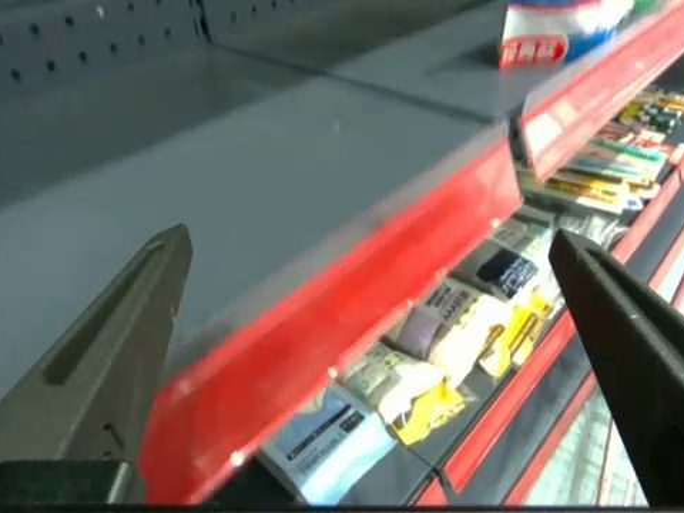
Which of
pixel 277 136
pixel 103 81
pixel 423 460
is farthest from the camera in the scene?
pixel 423 460

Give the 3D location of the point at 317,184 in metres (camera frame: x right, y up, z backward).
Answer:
(-0.013, 0.036, -0.240)

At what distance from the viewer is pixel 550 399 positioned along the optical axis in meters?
1.043

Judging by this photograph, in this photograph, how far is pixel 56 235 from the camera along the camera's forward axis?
0.749ft

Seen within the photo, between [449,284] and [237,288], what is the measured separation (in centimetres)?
51.8

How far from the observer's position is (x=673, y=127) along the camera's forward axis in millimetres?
1116

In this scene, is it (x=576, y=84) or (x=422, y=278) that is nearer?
(x=422, y=278)

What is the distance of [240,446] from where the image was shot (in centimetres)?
17.6

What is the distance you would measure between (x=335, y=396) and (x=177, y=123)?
39.0 centimetres

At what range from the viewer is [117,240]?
0.222m

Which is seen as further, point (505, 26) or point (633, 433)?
point (505, 26)

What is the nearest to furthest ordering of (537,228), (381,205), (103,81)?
(381,205)
(103,81)
(537,228)

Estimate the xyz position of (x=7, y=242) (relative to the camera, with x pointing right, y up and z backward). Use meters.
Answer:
(-0.162, 0.006, -0.227)

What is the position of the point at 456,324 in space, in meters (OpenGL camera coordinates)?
(0.152, -0.090, -0.628)

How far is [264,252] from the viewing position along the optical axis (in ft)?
0.669

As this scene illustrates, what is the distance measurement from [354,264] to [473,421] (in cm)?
48.8

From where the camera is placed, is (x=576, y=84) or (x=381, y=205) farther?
(x=576, y=84)

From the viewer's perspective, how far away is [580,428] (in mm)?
1090

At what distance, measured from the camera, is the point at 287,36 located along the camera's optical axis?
453 millimetres

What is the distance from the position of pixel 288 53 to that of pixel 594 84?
9.48 inches

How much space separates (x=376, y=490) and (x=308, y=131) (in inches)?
16.79

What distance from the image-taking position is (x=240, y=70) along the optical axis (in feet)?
1.262

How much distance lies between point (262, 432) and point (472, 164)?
169 millimetres
